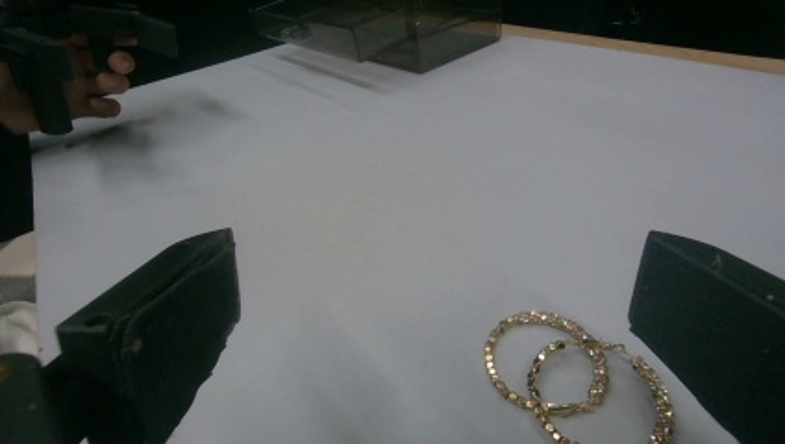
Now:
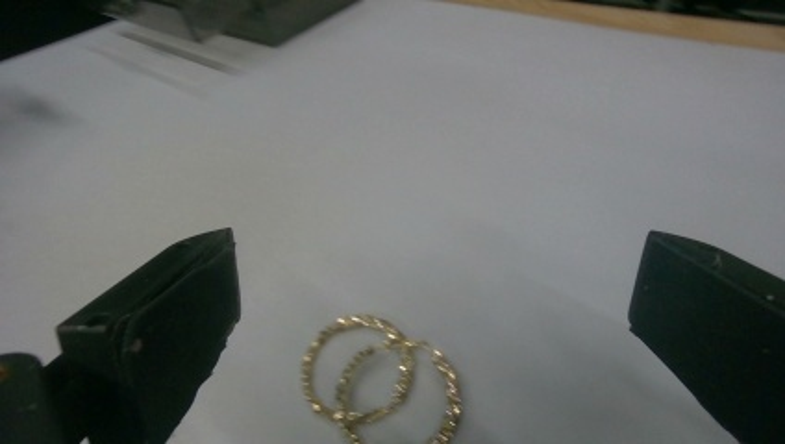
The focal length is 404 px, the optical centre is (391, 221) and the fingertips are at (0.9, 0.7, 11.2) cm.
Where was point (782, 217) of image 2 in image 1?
out of view
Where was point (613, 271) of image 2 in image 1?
out of view
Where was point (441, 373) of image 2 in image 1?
[643, 378]
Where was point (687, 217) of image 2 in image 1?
out of view
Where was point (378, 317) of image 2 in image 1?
[563, 317]
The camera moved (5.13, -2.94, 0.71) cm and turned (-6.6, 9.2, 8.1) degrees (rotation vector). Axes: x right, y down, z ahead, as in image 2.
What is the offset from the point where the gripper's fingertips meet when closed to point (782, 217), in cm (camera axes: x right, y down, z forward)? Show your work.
Same point in image 1: out of view, so can't triangulate
Depth by eye ≈ 18.4 cm
Right of the camera = (x - centre x) * depth / focal length = (782 - 391) * 18.4 / 404 = 17.8 cm
Down from the camera = (y - centre y) * depth / focal length = (217 - 221) * 18.4 / 404 = -0.2 cm
Offset = (right, down, depth) - fingertips = (17.8, -0.2, 18.4) - (0.9, 0.7, 11.2) = (16.9, -0.9, 7.2) cm
Between the fingers? no
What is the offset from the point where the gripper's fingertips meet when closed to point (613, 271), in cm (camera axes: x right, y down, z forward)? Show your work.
Same point in image 1: out of view, so can't triangulate
Depth by eye ≈ 17.4 cm
Right of the camera = (x - centre x) * depth / focal length = (613 - 391) * 17.4 / 404 = 9.6 cm
Down from the camera = (y - centre y) * depth / focal length = (271 - 221) * 17.4 / 404 = 2.2 cm
Offset = (right, down, depth) - fingertips = (9.6, 2.2, 17.4) - (0.9, 0.7, 11.2) = (8.7, 1.5, 6.2) cm
Between the fingers? no
